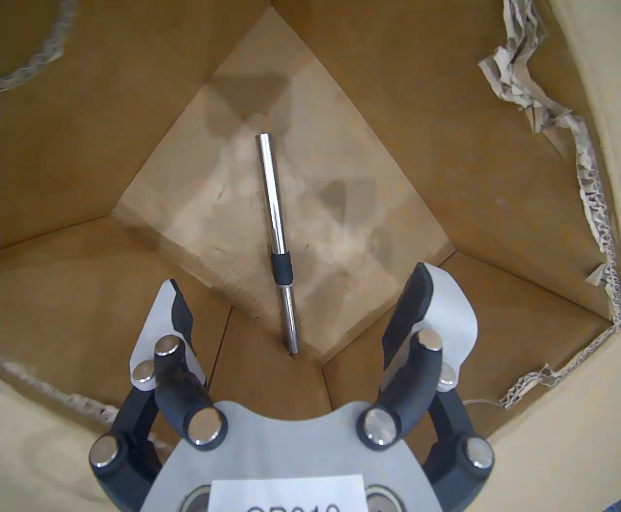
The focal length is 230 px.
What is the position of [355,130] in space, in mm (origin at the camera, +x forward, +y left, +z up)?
(210, -46, 113)

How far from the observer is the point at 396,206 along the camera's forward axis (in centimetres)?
24.3

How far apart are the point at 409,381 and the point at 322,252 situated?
7.35 inches

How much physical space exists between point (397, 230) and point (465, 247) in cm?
7.4

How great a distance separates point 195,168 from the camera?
202 mm

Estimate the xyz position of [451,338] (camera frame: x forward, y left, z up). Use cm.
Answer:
(8.0, -5.1, -2.9)

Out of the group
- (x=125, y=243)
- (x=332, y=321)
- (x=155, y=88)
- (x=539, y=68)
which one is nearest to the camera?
(x=539, y=68)

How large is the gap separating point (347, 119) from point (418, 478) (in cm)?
23.2

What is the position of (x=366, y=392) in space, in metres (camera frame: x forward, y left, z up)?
(0.235, -0.061, -0.140)

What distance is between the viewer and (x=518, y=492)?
0.14 meters

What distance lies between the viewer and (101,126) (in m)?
0.12

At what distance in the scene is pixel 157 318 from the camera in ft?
0.30

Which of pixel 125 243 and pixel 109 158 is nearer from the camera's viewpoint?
pixel 109 158

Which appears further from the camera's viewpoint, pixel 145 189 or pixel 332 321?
pixel 332 321

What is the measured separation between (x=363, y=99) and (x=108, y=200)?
0.22 m

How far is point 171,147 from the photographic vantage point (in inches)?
7.59

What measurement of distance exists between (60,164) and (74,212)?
5.6cm

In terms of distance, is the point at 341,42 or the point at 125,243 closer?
the point at 341,42

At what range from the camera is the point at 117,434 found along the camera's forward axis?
0.214 ft

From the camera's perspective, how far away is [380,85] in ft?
0.50

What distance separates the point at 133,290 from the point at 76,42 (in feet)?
0.48

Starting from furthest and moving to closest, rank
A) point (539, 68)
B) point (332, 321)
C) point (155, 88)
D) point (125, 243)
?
point (332, 321), point (125, 243), point (155, 88), point (539, 68)

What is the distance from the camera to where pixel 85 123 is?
0.356 feet
